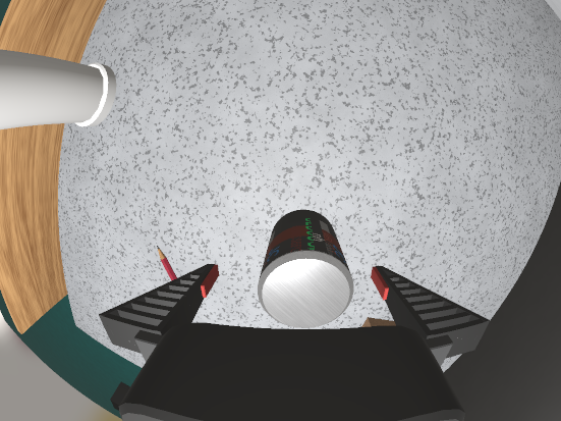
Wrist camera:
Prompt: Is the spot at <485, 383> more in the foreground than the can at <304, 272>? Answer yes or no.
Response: No

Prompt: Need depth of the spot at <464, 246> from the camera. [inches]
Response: Around 10.3 in

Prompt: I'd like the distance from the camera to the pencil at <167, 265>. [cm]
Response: Around 29.0 cm

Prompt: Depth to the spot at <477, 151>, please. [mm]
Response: Around 225 mm

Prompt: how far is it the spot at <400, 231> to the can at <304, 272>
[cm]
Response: Around 16.4 cm

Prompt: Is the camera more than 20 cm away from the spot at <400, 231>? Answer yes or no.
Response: Yes

